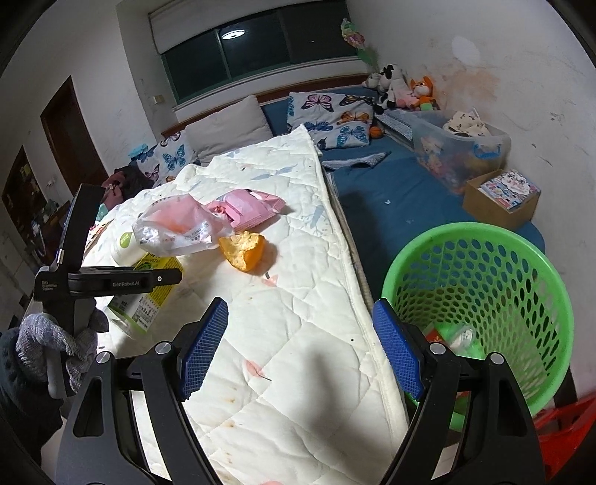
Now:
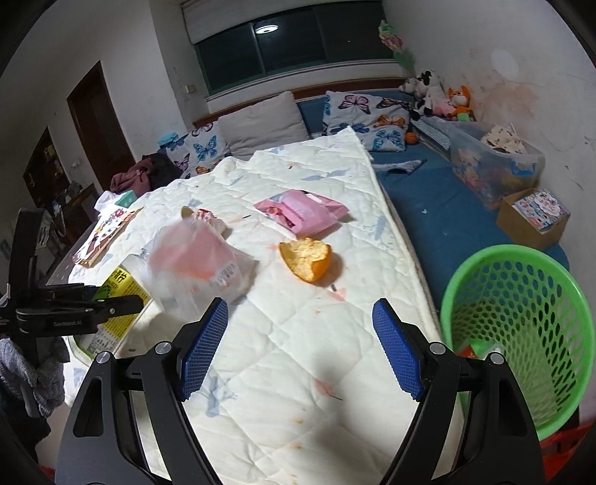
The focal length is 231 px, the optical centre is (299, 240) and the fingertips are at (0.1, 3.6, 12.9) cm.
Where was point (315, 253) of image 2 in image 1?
[251, 245]
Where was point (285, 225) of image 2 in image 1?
[228, 222]
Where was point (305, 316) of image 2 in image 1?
[240, 302]
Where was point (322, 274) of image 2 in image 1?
[256, 263]
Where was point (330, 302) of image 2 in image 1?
[262, 288]
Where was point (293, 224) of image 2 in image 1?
[232, 220]
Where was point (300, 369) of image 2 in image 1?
[233, 351]
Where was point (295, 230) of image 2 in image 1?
[234, 225]
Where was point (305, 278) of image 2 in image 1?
[241, 268]
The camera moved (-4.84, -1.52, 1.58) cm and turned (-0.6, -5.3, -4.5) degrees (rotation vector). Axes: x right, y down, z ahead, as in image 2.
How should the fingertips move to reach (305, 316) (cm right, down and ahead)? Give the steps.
In image 1: (240, 302)
Lens distortion: too large to triangulate
Depth by eye ~ 20.7 cm
Right of the camera ~ 0.5 cm
Down from the camera ~ 7.0 cm
Offset = (right, down, depth) - fingertips = (0.5, 7.0, 20.7) - (0.1, 3.6, 12.9) = (0.4, 3.4, 7.8) cm
Is that point where the fingertips would close? no
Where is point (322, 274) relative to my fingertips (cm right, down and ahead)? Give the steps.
In image 1: (256, 263)
Lens distortion: small
Without the rotation = (256, 263) rotated by (0.6, 5.3, 4.5) degrees = (276, 258)
Disparity in x = 276 - 322 = -46 px
Pixels from centre = 276 - 299 = -23 px
Depth = (focal length * move right - pixels from centre * move ahead) / disparity = (231 * (-4.84) - (-23) * 1.58) / (-46) = (-1118.04 - (-36.34)) / (-46) = -1081.7 / (-46) = 23.5 cm
Right of the camera = (x - centre x) * depth / focal length = (322 - 299) * 23.5 / 231 = 2.3 cm
Down from the camera = (y - centre y) * depth / focal length = (274 - 240) * 23.5 / 231 = 3.5 cm
Offset = (right, down, depth) - fingertips = (2.3, 3.5, 23.5) - (0.1, 3.6, 12.9) = (2.2, -0.1, 10.6) cm
Is that point where the fingertips would close? no
